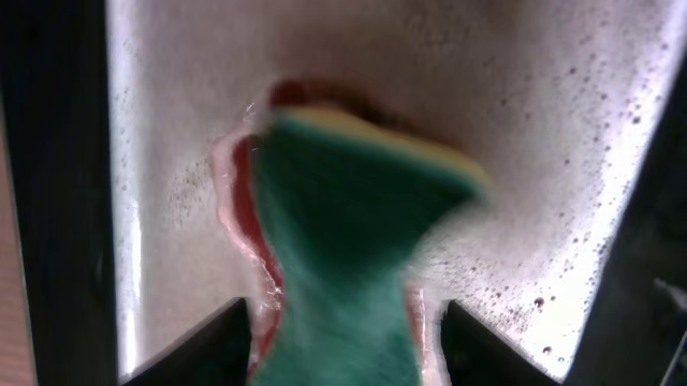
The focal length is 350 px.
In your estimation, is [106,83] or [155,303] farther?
[155,303]

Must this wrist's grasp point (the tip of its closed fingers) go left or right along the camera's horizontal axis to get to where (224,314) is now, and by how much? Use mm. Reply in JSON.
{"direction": "left", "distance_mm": 27}

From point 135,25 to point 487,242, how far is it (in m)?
0.139

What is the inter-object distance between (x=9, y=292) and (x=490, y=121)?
0.661ft

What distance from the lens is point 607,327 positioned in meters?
0.127

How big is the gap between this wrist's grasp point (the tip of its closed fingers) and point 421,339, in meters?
0.053

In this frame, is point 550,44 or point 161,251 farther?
point 161,251

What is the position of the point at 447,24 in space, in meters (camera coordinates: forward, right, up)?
(0.107, 0.031, 0.053)

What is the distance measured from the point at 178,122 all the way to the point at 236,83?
0.025 metres

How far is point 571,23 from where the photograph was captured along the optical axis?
4.16 inches

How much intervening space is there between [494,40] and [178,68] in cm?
10.1

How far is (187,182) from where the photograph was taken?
0.124m

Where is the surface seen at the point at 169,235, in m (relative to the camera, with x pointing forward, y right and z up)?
(0.129, -0.066, -0.015)

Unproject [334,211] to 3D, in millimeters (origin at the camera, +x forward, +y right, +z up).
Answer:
(85, -3, -4)

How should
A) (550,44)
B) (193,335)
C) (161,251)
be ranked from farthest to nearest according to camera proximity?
1. (161,251)
2. (550,44)
3. (193,335)

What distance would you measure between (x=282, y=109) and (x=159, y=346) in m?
0.109

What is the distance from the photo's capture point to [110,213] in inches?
4.99

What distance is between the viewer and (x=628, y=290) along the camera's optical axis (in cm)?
12.1

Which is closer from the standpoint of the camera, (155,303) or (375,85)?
(375,85)

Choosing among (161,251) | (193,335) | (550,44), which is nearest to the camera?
(193,335)

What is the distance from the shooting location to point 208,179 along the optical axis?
12.3cm

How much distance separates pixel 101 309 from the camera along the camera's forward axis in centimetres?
13.7

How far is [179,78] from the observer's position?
0.375ft

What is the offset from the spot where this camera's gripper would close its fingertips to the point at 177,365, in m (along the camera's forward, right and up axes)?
(-0.036, -0.028, 0.004)

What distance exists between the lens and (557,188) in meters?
0.119

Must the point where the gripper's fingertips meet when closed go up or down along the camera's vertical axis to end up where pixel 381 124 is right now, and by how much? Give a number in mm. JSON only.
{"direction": "up", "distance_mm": 56}
